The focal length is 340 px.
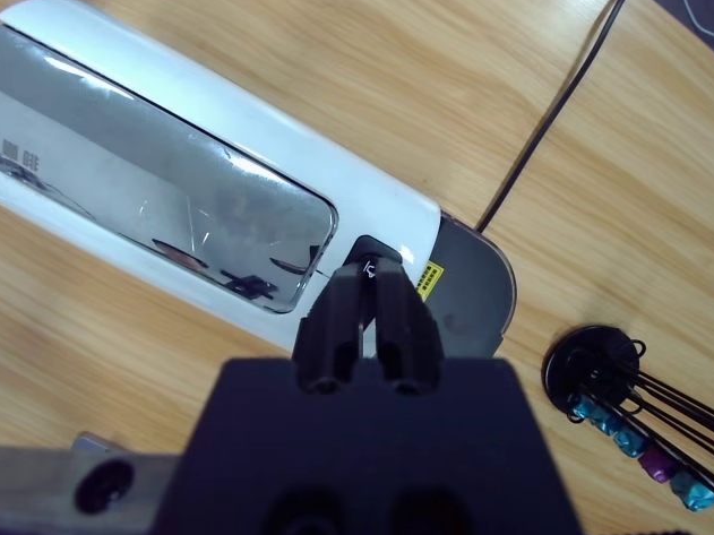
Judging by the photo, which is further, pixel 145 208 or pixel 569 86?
pixel 569 86

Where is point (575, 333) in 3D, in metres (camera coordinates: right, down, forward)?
(0.239, 0.072, 0.356)

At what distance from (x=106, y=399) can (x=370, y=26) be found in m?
0.470

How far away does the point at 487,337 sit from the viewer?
0.621 ft

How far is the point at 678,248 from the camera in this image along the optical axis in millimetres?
354

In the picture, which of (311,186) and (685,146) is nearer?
(311,186)

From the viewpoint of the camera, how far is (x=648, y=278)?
35.8 centimetres

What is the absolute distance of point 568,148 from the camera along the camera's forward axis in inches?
13.35

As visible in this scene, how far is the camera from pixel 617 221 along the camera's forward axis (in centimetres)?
34.9

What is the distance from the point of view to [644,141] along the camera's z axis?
0.338 metres

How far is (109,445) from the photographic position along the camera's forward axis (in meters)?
0.375

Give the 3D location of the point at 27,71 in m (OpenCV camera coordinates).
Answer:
(-0.120, -0.071, 0.122)

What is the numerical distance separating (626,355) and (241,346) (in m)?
0.423

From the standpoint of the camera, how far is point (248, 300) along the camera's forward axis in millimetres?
139

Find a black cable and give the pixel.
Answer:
(562, 97)

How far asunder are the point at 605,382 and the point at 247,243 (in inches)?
15.63

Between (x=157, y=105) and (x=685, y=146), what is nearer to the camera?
(x=157, y=105)

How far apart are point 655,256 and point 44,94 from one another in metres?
0.500
